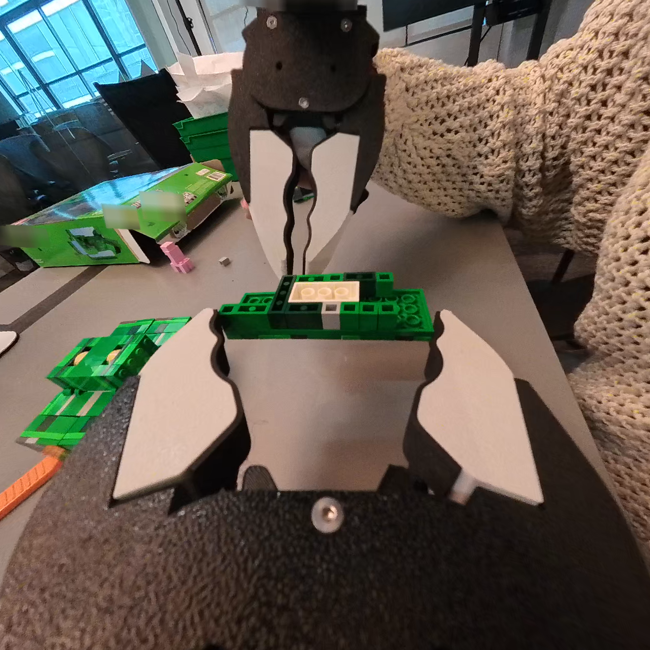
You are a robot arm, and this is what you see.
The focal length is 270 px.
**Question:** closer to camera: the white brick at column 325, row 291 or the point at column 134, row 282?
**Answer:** The white brick at column 325, row 291

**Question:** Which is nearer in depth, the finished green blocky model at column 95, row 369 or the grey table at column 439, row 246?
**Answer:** The finished green blocky model

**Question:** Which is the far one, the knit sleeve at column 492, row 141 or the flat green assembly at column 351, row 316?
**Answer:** The knit sleeve

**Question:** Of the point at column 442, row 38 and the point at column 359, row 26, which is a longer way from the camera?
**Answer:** The point at column 442, row 38

